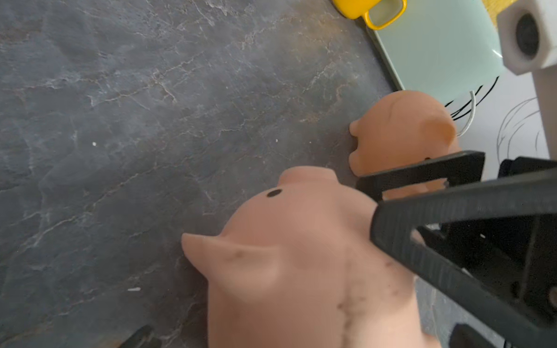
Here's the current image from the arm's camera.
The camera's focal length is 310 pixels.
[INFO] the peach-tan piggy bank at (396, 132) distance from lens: 29.0 centimeters
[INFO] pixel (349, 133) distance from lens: 36.4 centimeters
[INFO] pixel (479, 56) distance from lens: 42.5 centimeters
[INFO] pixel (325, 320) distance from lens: 11.7 centimeters
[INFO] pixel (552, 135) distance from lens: 14.5 centimeters
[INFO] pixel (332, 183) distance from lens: 14.7 centimeters
